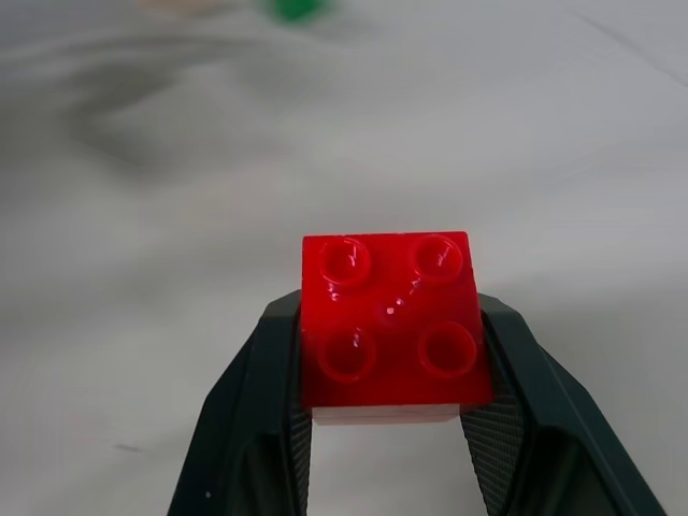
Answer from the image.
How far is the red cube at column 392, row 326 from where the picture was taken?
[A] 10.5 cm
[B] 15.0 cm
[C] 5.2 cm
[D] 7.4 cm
[D]
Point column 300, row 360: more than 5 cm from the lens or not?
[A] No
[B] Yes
[B]
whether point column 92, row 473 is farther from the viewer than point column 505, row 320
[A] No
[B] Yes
[B]
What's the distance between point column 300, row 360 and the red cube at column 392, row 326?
1.7 cm
